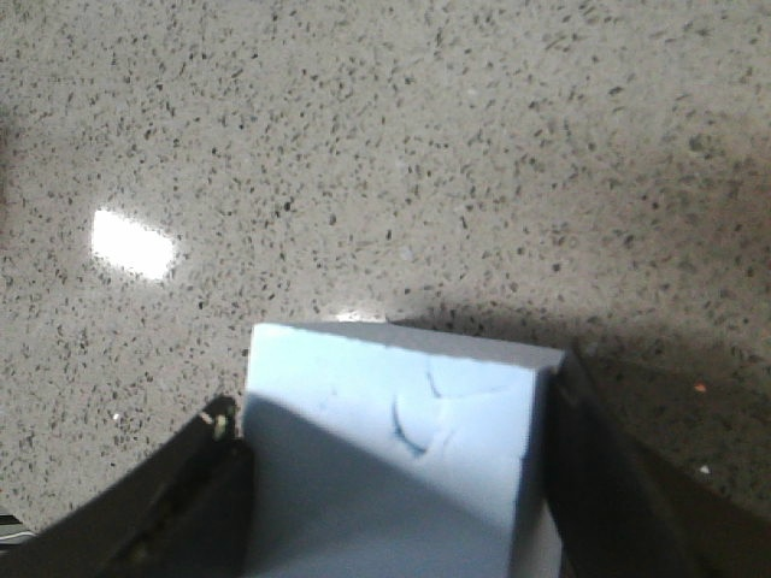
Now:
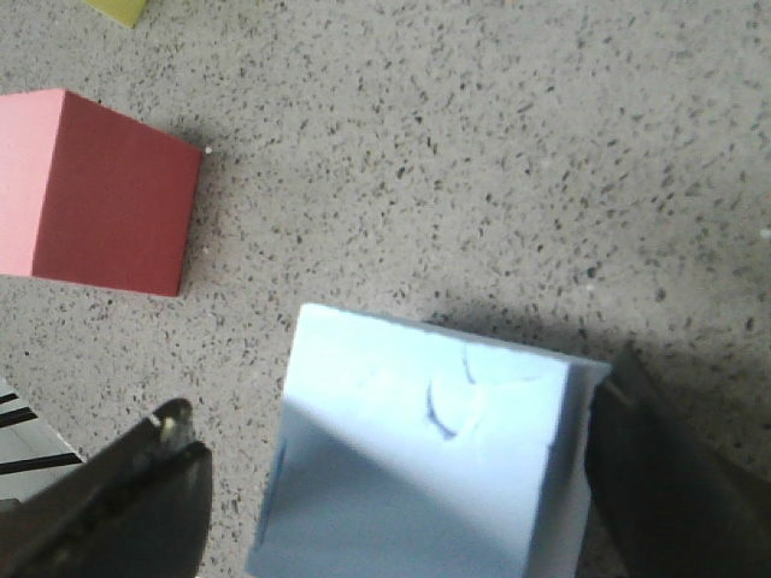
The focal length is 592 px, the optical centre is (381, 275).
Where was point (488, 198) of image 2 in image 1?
[212, 150]
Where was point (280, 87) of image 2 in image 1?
[47, 64]
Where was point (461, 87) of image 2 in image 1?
[189, 56]
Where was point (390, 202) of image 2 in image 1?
[139, 161]
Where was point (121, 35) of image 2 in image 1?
out of view
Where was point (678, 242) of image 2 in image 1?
[342, 175]
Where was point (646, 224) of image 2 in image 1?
[321, 163]
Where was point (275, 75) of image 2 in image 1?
[43, 53]
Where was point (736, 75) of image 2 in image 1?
[378, 37]
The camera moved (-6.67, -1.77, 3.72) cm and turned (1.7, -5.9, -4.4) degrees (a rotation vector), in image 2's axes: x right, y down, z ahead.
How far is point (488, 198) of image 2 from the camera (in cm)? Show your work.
Same point in image 1: (212, 150)
Lens distortion: small
With the camera's turn undone = (212, 150) rotated by (-1.7, 5.9, 4.4) degrees = (286, 161)
Shift in x = 286 − 488 = -202 px
Pixels from centre = 286 − 381 = -95 px
Depth = (focal length × move right − pixels from centre × move ahead) ÷ shift = (592 × (-6.67) − (-95) × 3.72) ÷ (-202) = (-3948.64 − (-353.4)) ÷ (-202) = -3595.24 ÷ (-202) = 17.8 cm
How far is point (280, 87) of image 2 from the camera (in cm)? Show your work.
Same point in image 1: (47, 64)
Lens distortion: small
With the camera's turn undone = (47, 64) rotated by (-1.7, 5.9, 4.4) degrees = (141, 72)
Shift in x = 141 − 280 = -139 px
Pixels from centre = 141 − 381 = -240 px
Depth = (focal length × move right − pixels from centre × move ahead) ÷ shift = (592 × (-6.67) − (-240) × 3.72) ÷ (-139) = (-3948.64 − (-892.8)) ÷ (-139) = -3055.84 ÷ (-139) = 22.0 cm
